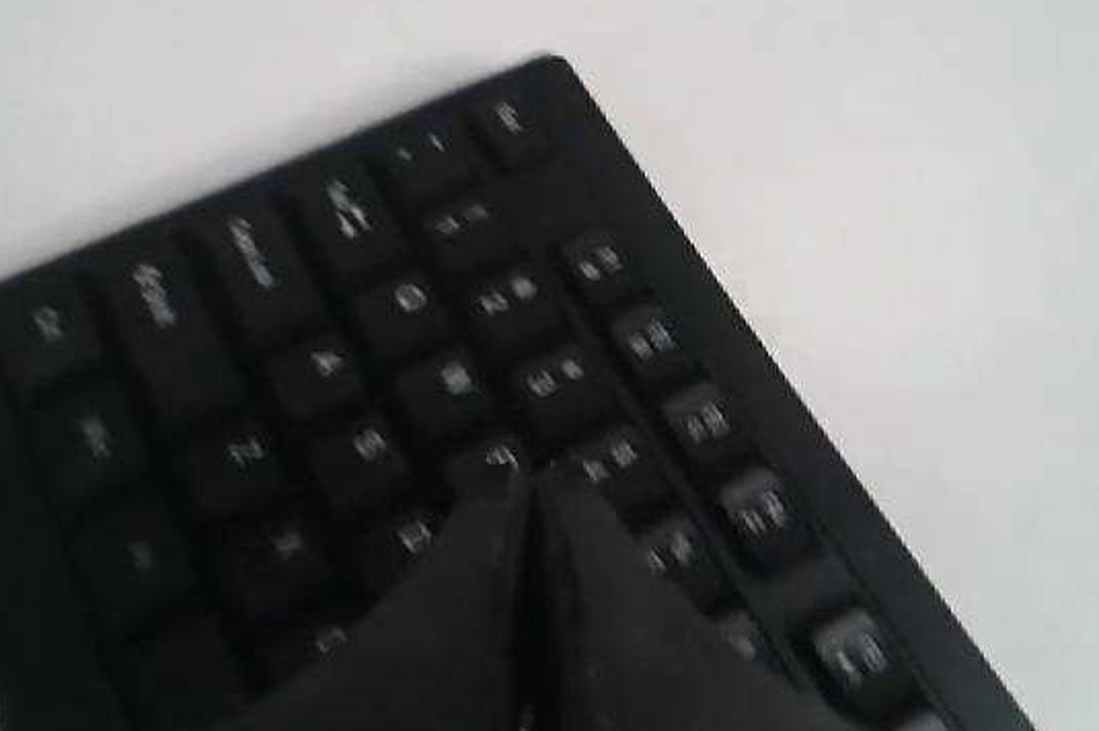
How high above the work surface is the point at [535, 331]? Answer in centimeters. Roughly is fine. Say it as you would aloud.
Two centimetres
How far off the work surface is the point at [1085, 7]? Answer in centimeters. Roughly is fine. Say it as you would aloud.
Zero centimetres
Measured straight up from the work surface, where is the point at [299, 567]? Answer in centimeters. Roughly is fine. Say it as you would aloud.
Two centimetres
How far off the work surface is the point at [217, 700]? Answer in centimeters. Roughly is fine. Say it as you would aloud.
Two centimetres
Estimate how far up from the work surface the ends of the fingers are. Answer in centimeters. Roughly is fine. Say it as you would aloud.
Seven centimetres
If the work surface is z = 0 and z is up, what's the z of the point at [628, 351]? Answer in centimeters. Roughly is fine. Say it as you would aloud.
Two centimetres
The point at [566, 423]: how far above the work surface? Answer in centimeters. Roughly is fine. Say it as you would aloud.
Two centimetres
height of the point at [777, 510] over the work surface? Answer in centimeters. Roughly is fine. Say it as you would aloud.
Two centimetres
